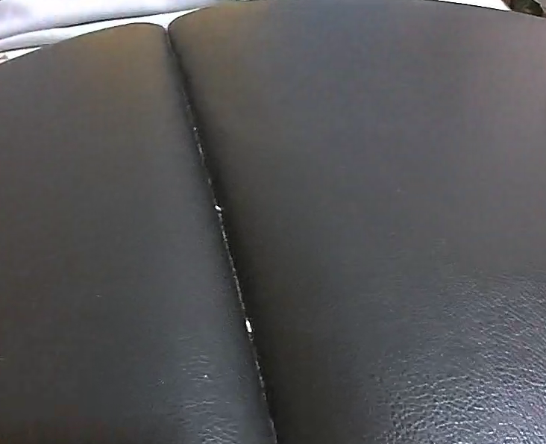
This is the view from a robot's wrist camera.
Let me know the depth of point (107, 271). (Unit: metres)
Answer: 0.159m from the camera.
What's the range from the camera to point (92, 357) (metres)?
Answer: It's roughly 0.135m from the lens.
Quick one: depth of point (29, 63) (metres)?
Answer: 0.291m, roughly.
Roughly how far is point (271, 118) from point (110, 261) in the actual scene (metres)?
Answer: roughly 0.111m
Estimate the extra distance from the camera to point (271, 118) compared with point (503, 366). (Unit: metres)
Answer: It's 0.090m deeper.
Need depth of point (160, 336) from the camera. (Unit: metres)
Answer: Looks like 0.141m.
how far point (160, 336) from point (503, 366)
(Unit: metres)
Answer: It's about 0.117m.
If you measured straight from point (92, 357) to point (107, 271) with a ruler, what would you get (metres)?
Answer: Straight line: 0.035m.
